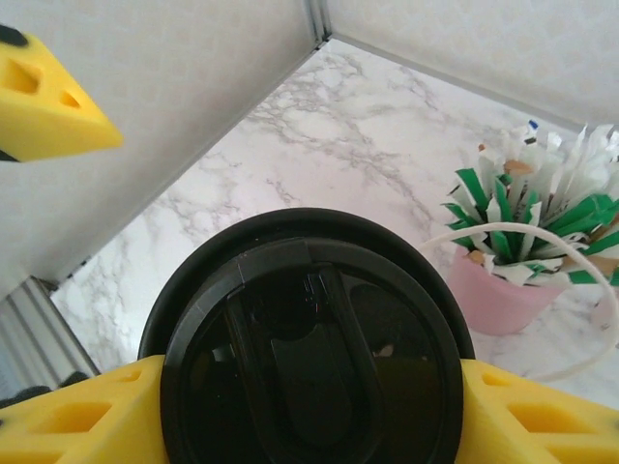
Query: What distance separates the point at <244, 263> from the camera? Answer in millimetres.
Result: 85 mm
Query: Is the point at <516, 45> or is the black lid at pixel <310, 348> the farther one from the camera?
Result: the point at <516, 45>
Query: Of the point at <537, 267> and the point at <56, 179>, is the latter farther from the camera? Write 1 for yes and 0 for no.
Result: 1
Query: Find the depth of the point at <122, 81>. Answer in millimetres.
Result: 577 mm
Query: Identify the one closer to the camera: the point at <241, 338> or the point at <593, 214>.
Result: the point at <241, 338>
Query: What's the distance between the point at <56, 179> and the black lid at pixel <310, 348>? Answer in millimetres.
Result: 642 mm
